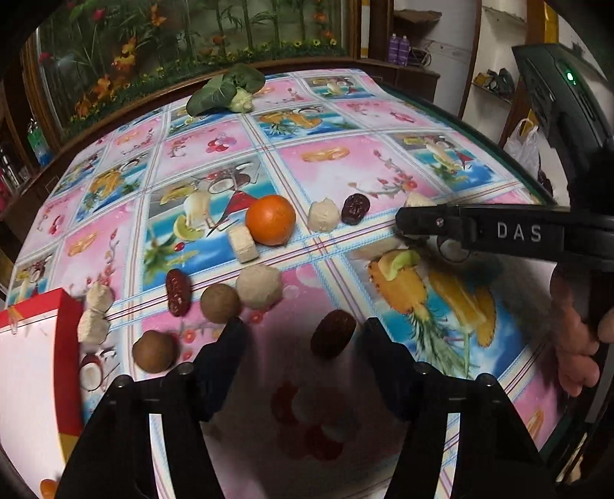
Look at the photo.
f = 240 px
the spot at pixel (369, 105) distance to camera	344 mm
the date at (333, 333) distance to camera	109 mm
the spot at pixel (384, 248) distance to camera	157 mm
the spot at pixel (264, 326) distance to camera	127 mm
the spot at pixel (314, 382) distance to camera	108 mm
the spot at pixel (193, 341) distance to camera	121 mm
